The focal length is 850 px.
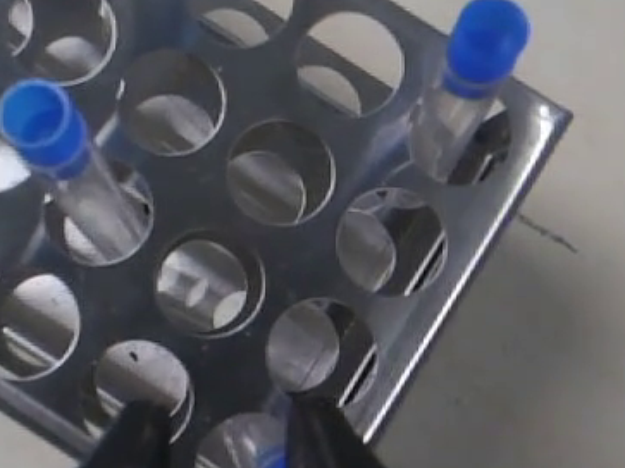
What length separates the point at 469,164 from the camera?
17.4 cm

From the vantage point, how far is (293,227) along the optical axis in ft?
0.543

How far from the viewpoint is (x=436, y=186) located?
17.0 centimetres

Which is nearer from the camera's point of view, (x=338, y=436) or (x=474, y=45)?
(x=338, y=436)

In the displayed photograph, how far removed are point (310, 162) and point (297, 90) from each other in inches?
0.60

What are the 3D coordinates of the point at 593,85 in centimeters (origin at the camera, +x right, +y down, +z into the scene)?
(8.6, -4.6, 27.4)

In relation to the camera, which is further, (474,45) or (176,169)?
(176,169)

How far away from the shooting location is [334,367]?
172 mm

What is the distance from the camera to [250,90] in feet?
0.549

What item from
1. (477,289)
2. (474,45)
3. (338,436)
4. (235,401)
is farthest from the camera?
(477,289)

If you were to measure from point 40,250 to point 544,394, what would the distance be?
16.3 cm

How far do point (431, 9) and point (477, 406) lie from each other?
0.122 meters

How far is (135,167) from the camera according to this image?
164 mm

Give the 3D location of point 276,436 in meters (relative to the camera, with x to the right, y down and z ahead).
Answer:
(-0.007, 0.039, 0.162)

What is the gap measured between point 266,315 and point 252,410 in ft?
0.060

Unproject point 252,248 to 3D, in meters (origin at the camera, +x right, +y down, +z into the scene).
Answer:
(-0.012, 0.003, 0.164)

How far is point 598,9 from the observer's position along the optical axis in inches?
10.90

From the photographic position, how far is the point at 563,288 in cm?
26.5

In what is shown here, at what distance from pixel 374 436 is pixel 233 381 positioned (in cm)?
2.9

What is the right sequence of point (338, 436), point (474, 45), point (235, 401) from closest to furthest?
point (338, 436) → point (474, 45) → point (235, 401)

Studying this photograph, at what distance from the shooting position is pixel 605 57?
0.275 m

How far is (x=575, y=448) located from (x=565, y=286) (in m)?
0.048

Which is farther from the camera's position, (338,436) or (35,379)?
(35,379)
